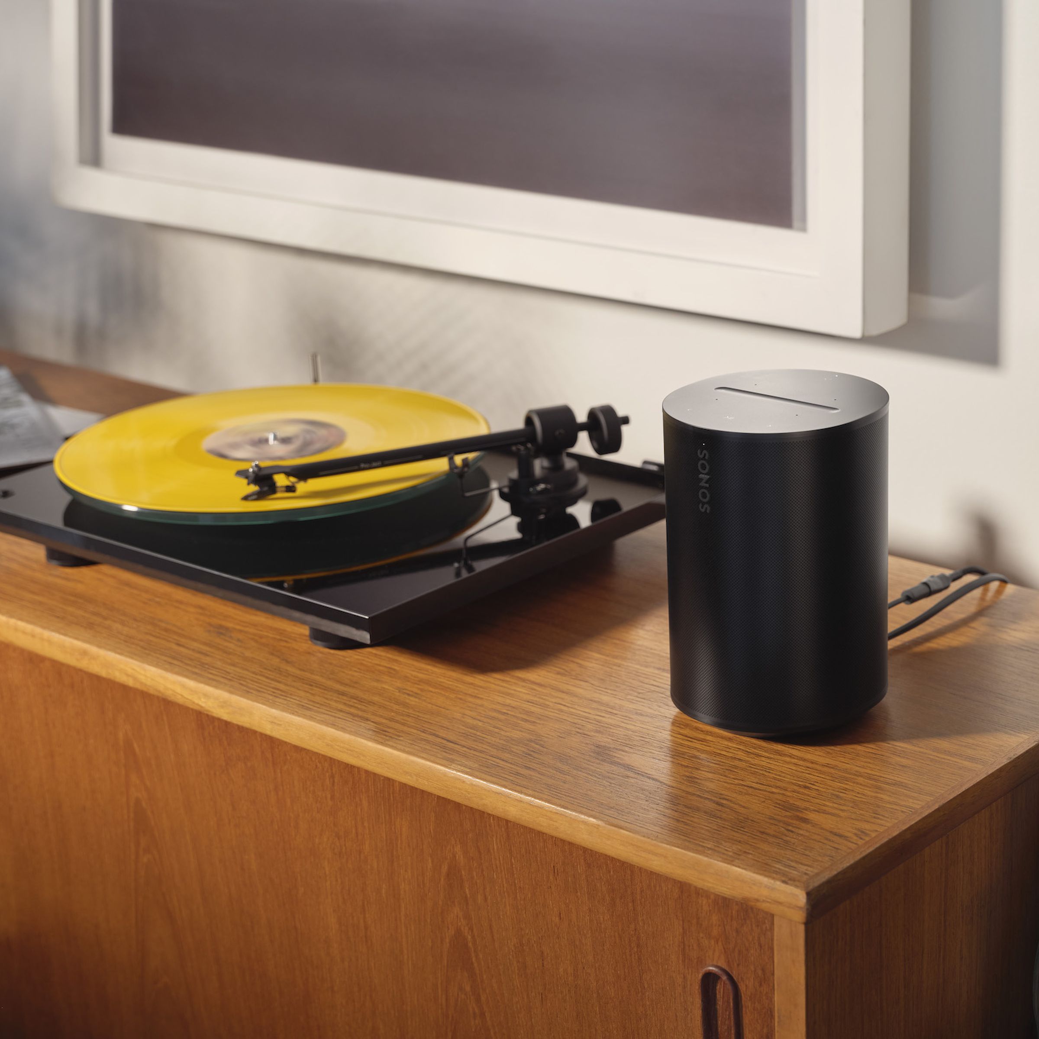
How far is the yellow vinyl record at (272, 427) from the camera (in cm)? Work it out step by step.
Edge pixels: (53, 468), (488, 430)
Real span ≈ 27.2 cm
Span in the image = √((488 − 53)² + (468 − 430)²) = 437 px
Focal length ≈ 3640 px
Depth = focal length × real span ÷ span in the image = 3640 × 27.2 ÷ 437 = 226.6 cm
